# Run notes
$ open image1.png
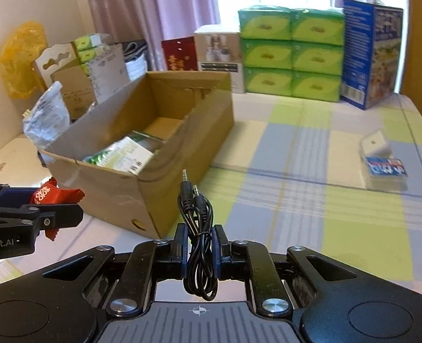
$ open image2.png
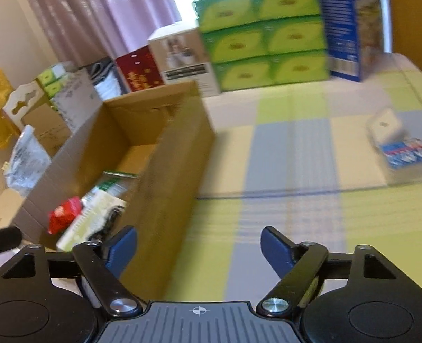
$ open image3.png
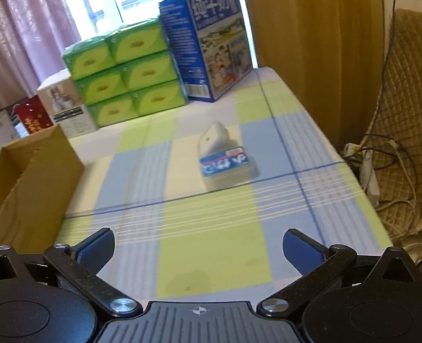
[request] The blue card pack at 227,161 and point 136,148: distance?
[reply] 24.7 cm.
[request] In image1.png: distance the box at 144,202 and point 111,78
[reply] 120.8 cm.
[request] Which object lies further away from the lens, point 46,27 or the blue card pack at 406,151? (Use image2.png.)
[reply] Point 46,27.
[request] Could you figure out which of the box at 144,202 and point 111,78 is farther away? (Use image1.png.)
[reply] Point 111,78.
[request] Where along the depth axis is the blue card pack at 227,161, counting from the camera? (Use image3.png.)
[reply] 41.4 cm.
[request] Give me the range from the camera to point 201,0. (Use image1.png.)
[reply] 136.4 cm.
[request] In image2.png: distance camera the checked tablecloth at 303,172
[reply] 37.5 cm.
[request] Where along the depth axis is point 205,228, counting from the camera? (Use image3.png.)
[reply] 36.9 cm.
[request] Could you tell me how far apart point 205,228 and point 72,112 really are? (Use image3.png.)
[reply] 52.2 cm.
